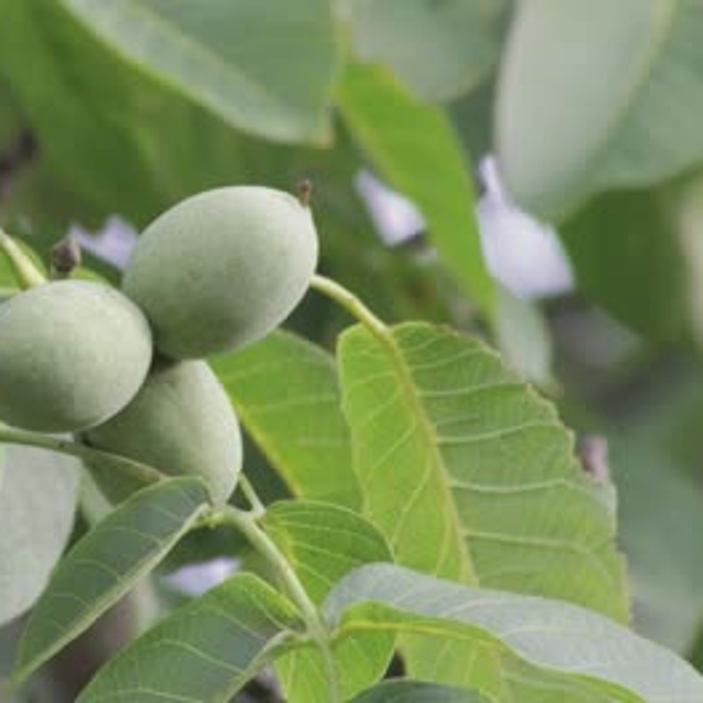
Query: Depth estimate for the green walnut located at column 222, row 270, please. [meters] No need to be exact.
Result: The depth is 0.82 m.
Query: Find the depth of the green leaf located at column 475, row 469. [meters] No need to be exact.
Result: Approximately 0.93 m.
Query: Distance from the green walnut located at column 222, row 270 to the green leaf located at column 475, row 469? [meters] No need to be exact.
Result: Looks like 0.13 m.
Query: how far is the spot at pixel column 539, row 203 from the spot at pixel column 62, row 99 in real life
[meters] No need to be exact.
Result: Close to 0.25 m.
